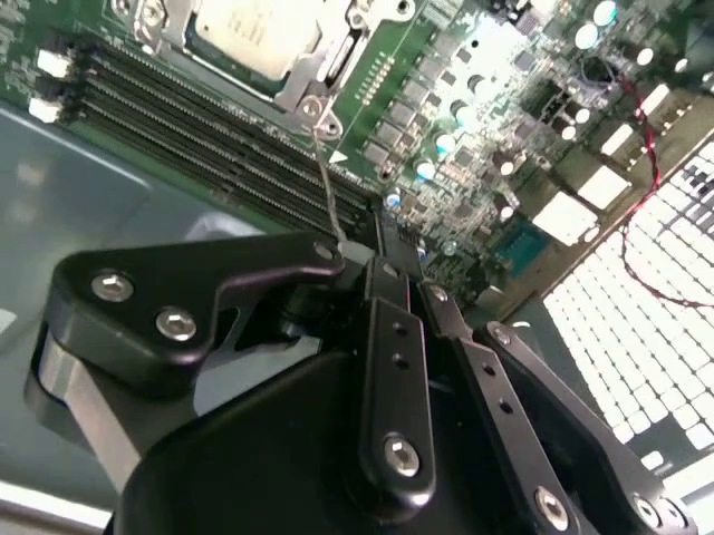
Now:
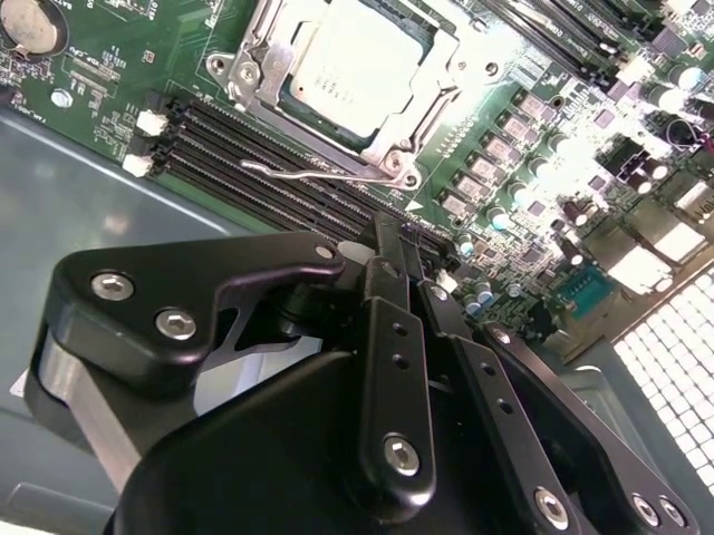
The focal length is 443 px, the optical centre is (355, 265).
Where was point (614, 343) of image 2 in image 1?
[543, 297]
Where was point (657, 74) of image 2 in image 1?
[575, 11]
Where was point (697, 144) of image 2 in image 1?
[615, 82]
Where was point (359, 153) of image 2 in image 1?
[273, 98]
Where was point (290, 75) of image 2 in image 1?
[194, 13]
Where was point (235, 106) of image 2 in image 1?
[143, 48]
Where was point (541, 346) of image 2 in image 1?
[475, 304]
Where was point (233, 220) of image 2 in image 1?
[153, 172]
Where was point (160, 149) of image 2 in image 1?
[67, 94]
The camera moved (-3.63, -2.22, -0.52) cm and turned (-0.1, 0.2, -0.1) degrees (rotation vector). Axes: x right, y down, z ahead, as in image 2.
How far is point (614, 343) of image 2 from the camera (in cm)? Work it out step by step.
Same point in image 1: (543, 297)
Lens distortion: small
Corrected for the turn = (543, 297) rotated by (0.1, -0.2, 0.1) degrees = (541, 297)
Shift in x = 541 - 614 = -73 px
Pixels from centre = 541 - 355 = 186 px
Depth = (focal length * move right - pixels from centre * move ahead) / shift = (443 * (-3.63) - 186 * (-0.52)) / (-73) = (-1608.09 - (-96.72)) / (-73) = -1511.37 / (-73) = 20.7 cm
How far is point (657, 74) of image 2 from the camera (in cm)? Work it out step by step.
Same point in image 1: (575, 11)
Lens distortion: small
Corrected for the turn = (575, 11) rotated by (0.1, -0.2, 0.1) degrees = (574, 11)
Shift in x = 574 - 657 = -83 px
Pixels from centre = 574 - 355 = 219 px
Depth = (focal length * move right - pixels from centre * move ahead) / shift = (443 * (-3.63) - 219 * (-0.52)) / (-83) = (-1608.09 - (-113.88)) / (-83) = -1494.21 / (-83) = 18.0 cm
